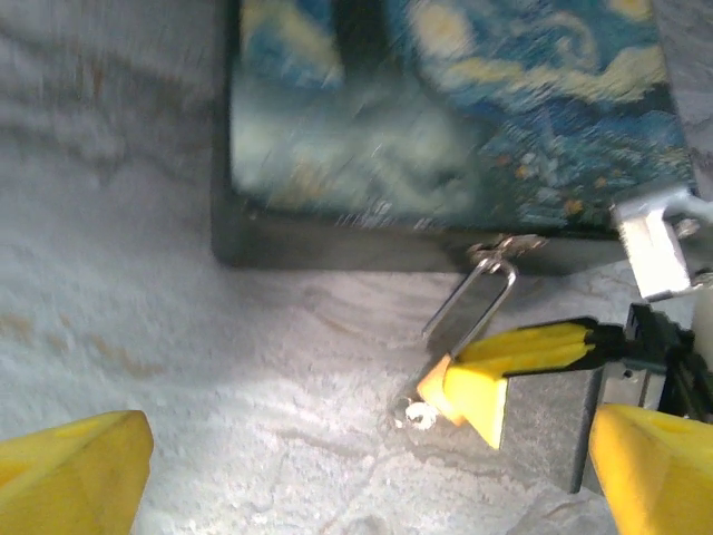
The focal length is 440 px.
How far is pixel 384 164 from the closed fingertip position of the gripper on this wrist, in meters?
0.10

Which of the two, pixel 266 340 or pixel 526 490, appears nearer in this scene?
pixel 266 340

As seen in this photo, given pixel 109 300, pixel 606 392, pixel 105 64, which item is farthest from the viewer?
pixel 105 64

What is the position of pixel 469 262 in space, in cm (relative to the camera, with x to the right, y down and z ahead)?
(5.4, -0.3, 22.0)

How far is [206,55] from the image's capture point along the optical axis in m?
0.23

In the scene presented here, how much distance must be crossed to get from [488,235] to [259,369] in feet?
0.40

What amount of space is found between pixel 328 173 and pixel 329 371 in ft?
0.36

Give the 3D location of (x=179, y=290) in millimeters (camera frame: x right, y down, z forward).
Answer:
(-84, 10, 200)

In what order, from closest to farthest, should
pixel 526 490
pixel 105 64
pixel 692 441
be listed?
pixel 692 441, pixel 105 64, pixel 526 490

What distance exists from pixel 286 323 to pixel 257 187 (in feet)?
0.31

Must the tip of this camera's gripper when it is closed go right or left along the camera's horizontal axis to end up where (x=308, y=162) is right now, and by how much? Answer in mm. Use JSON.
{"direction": "left", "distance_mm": 19}

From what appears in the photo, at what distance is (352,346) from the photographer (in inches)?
8.92

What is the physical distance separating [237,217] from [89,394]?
105 millimetres

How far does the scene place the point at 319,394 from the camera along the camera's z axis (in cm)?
21.4

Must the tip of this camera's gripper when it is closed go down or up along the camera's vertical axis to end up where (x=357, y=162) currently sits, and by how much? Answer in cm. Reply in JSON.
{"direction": "up", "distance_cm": 7.2}

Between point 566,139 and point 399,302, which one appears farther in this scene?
point 399,302

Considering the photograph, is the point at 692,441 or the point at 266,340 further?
the point at 266,340

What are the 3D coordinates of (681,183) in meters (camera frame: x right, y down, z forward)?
(0.114, -0.030, 0.154)

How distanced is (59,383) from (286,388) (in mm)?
93

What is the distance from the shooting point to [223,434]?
19.4 cm

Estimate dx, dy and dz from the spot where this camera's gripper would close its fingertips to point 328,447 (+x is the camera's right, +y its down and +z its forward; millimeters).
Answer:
(-18, 51, 117)

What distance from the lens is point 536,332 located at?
0.702ft

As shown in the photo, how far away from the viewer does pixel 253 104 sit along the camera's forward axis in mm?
142

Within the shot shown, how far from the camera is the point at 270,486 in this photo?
196 millimetres

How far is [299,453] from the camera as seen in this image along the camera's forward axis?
0.670 feet

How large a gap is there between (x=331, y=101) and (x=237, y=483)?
0.16m

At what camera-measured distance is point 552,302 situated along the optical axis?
0.29 meters
